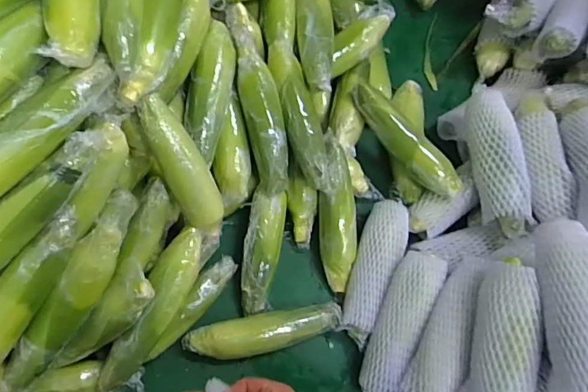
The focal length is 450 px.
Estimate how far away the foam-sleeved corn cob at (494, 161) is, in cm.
69.3
